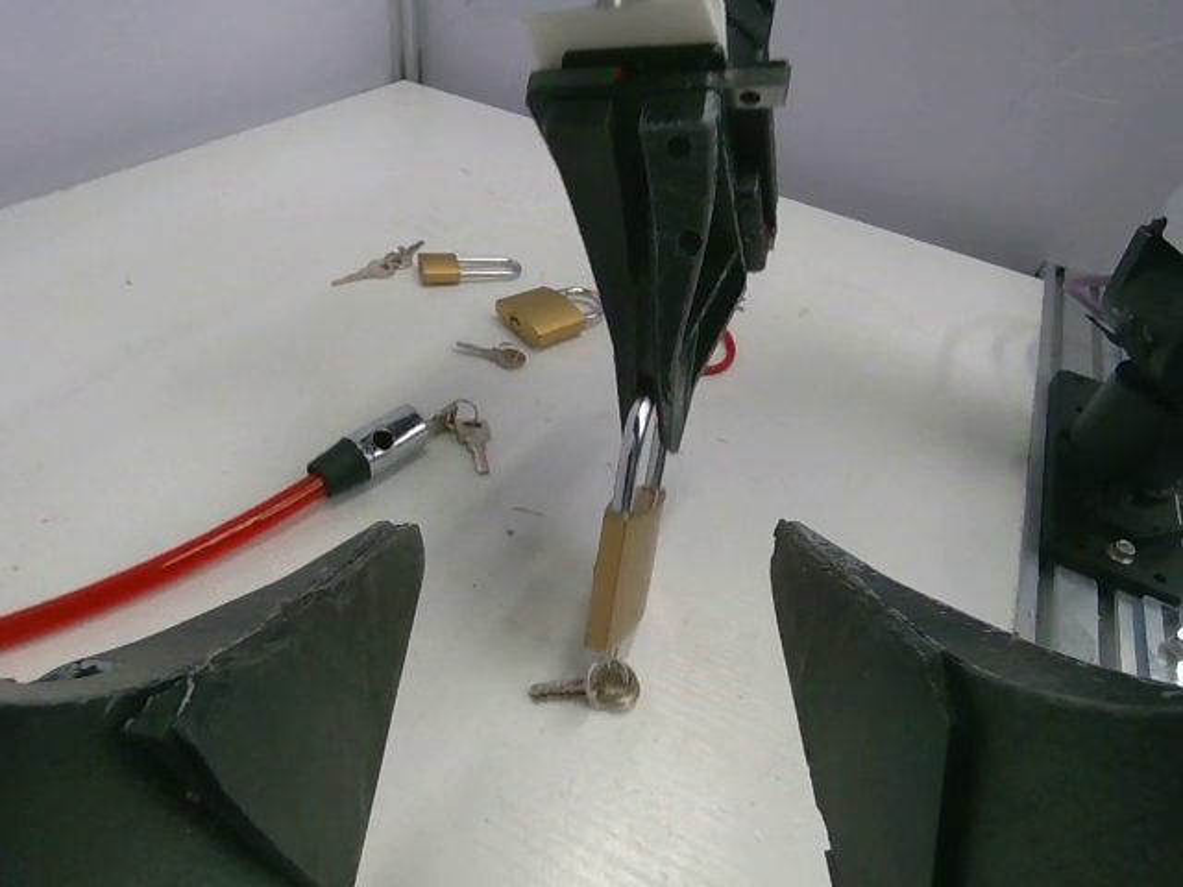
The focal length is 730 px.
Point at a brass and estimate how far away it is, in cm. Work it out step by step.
Location: (625, 555)
Opposite edges: (607, 653), (638, 490)
Span in pixels = sqrt((638 - 607)^2 + (653 - 490)^2) = 166 px
Actual span ≈ 6.1 cm
Depth = focal length * actual span / span in pixels = 730 * 6.1 / 166 = 26.8 cm
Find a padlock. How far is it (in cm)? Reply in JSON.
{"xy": [544, 315], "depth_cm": 46.8}
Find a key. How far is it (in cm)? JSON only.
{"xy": [503, 355], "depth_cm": 45.2}
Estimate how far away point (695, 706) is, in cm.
29.6
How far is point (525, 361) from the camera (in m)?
0.455
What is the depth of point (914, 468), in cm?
42.3
